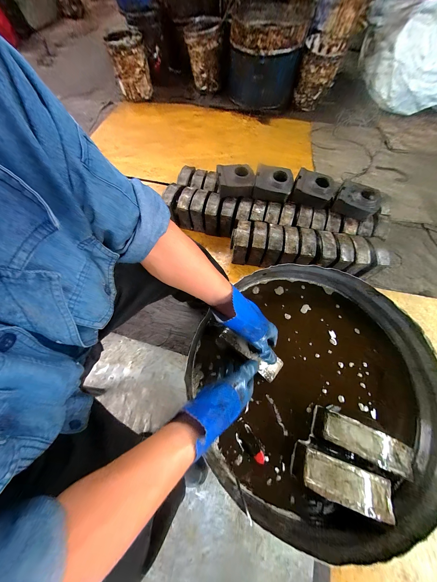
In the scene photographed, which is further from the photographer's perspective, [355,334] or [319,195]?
[319,195]

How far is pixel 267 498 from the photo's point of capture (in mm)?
408

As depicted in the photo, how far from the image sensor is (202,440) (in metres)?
0.26

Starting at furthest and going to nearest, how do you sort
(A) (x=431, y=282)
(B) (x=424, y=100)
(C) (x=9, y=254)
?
(B) (x=424, y=100) → (A) (x=431, y=282) → (C) (x=9, y=254)

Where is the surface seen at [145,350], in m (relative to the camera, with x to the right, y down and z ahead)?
(-0.316, 0.260, 0.803)

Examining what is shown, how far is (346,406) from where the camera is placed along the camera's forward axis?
0.47 m

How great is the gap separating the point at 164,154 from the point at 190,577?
221.3 centimetres

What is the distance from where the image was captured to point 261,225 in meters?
0.92

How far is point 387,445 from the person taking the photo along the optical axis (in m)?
0.37

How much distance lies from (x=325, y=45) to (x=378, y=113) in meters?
0.70

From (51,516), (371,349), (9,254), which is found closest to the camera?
(9,254)

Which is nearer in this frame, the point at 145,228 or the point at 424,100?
the point at 145,228

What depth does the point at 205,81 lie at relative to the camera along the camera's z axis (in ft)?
5.41

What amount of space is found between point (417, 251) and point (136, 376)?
1.67 m

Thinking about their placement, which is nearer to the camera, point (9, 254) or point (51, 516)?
point (9, 254)

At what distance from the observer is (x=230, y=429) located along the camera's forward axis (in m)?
0.46

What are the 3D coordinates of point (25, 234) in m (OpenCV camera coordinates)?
(-0.169, -0.050, 0.163)

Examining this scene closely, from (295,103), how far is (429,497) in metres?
2.53

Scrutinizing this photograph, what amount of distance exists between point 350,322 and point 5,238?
0.71m

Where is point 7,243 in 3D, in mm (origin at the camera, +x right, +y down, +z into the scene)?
(-176, -40, 155)

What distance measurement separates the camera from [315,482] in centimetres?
35.3

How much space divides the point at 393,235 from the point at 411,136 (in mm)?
1285

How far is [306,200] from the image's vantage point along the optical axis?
3.036 feet
